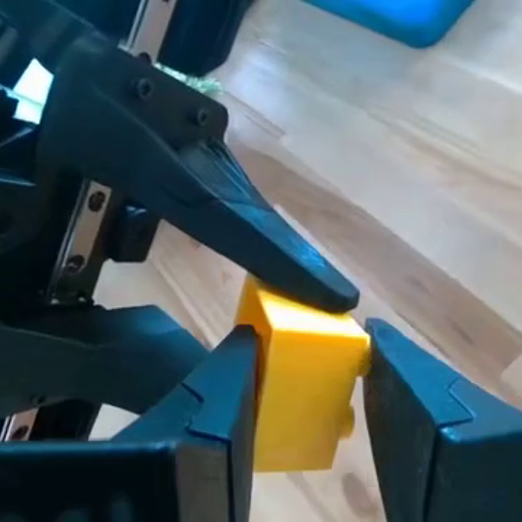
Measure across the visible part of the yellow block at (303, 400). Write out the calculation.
True size ~ 3.7 cm
Endpoints: (303, 305), (303, 469)
Size in pixels = 469 - 305 = 164 px
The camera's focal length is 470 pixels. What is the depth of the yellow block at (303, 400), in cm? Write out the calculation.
Distance from the camera = focal length * true size / size in pixels = 470 * 3.7 / 164 = 10.6 cm
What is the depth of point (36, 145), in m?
0.124
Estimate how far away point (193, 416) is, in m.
0.064
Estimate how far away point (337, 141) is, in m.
0.404
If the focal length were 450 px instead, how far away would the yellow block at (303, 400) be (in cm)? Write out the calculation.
Distance from the camera = focal length * true size / size in pixels = 450 * 3.7 / 164 = 10.2 cm
